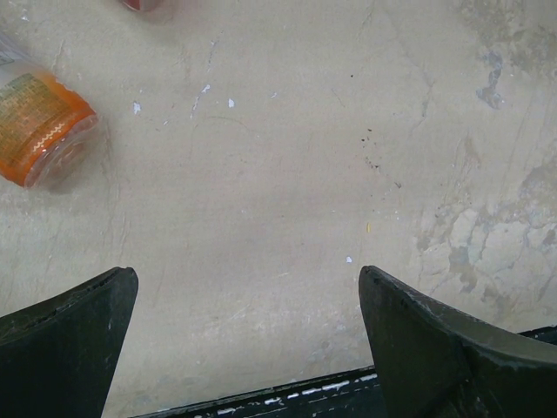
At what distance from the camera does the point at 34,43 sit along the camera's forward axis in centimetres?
24.8

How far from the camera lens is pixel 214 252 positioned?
0.948 feet

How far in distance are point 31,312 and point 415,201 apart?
326 millimetres

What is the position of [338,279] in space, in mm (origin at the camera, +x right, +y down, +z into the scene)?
(51, 61, 325)

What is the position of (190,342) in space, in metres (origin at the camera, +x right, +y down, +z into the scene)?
(-0.067, 0.102, 0.282)

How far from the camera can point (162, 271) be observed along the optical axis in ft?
0.90

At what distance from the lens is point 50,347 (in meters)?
0.09

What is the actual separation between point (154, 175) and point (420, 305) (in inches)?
8.77

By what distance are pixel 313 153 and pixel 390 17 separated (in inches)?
5.95

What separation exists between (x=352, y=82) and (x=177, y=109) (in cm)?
15.4

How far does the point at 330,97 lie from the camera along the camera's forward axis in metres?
0.33

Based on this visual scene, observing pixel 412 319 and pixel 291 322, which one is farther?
pixel 291 322

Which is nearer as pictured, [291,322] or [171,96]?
[171,96]

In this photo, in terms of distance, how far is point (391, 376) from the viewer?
0.11 meters

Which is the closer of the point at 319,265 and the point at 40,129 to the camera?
the point at 40,129

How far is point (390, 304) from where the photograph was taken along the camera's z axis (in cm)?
11.4

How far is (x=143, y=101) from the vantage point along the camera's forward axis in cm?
27.2
